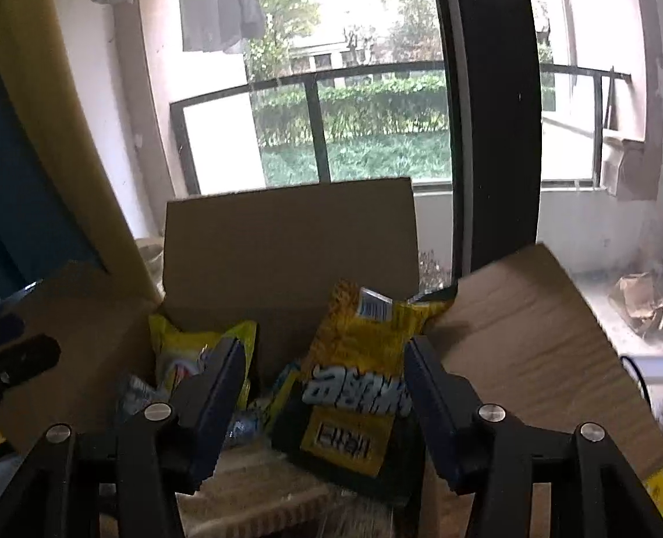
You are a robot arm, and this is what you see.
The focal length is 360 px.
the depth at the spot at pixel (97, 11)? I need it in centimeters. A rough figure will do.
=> 106
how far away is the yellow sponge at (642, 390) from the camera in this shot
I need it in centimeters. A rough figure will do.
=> No yellow sponge in view.
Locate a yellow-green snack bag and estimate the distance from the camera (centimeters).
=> (364, 392), 24 centimetres
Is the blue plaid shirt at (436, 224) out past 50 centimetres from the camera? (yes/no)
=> No blue plaid shirt in view.
